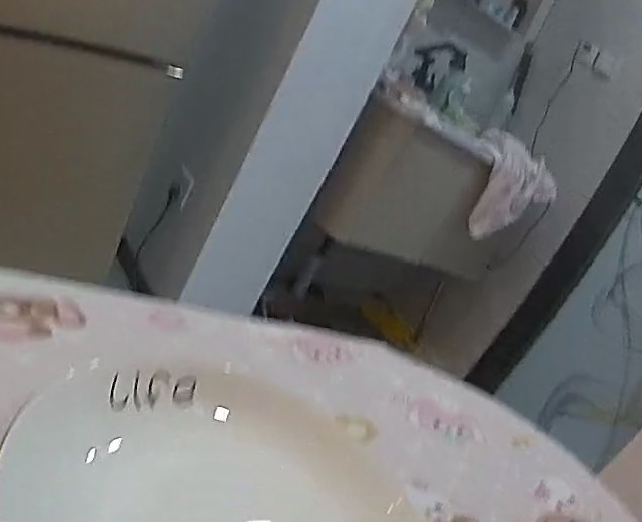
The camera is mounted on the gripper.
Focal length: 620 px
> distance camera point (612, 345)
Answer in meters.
It's about 1.943 m away.
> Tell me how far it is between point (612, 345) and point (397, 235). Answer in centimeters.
Somewhere around 86.6 cm.
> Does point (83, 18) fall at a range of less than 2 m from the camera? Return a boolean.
True
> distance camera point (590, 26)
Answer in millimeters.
That's 2044 mm.
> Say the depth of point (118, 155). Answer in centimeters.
Approximately 114.6 cm.
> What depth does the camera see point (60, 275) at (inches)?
48.4 in or so.
